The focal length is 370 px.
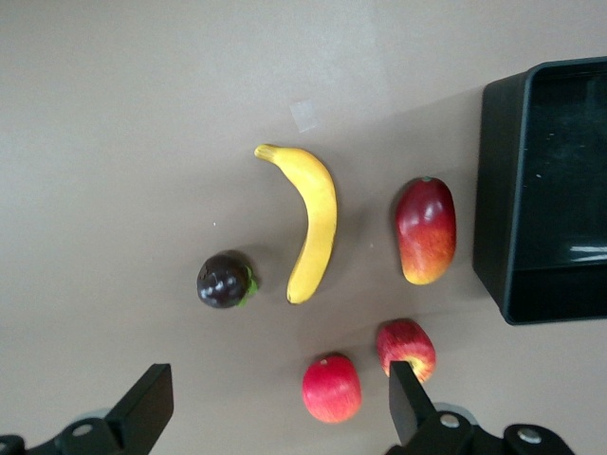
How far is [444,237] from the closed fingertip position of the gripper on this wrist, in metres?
0.27

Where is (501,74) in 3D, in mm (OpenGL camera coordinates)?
(203, 164, -380)

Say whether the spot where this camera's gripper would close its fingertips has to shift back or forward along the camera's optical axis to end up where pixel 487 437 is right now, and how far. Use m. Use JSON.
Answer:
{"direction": "back", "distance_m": 0.059}

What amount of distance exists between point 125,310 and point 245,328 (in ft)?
0.52

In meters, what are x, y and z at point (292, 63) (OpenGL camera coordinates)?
(-0.014, 0.174, -0.378)

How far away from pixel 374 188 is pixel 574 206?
23.5cm

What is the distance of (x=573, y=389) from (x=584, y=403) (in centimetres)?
3.1

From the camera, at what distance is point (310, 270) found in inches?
16.54

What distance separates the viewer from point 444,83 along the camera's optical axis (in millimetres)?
384

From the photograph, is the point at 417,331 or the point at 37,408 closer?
the point at 417,331

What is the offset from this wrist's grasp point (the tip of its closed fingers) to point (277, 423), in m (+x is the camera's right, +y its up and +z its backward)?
(-0.032, -0.219, -0.373)

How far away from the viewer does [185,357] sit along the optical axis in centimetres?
50.1

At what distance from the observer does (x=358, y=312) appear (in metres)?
0.47

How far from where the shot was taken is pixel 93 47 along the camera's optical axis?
0.38 meters

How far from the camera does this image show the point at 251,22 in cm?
36.6

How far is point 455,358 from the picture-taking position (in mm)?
496

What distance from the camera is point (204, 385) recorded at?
516 mm

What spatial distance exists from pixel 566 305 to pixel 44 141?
0.59 m

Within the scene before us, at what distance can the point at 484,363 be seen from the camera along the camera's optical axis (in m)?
0.50

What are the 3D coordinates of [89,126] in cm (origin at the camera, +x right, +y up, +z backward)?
(-23.8, 11.6, -40.1)

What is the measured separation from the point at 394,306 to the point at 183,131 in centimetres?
32.9

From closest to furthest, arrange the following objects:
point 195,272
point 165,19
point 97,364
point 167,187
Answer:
point 165,19, point 167,187, point 195,272, point 97,364

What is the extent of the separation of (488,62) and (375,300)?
0.974ft

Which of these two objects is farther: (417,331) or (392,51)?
(417,331)

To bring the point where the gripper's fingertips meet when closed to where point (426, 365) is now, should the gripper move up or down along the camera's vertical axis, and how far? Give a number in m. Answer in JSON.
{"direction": "down", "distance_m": 0.093}

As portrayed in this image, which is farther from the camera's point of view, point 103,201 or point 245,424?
point 245,424

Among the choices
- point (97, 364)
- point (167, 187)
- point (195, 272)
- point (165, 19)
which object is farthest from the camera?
point (97, 364)
